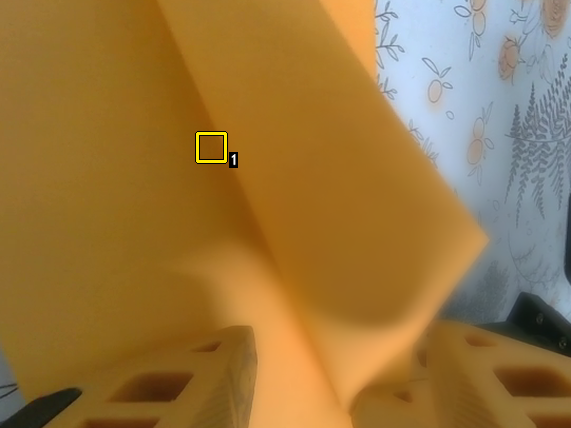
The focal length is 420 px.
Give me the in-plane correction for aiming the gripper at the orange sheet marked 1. 2.8cm to the left, 4.1cm up
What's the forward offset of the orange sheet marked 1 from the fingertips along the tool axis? around 1.5cm
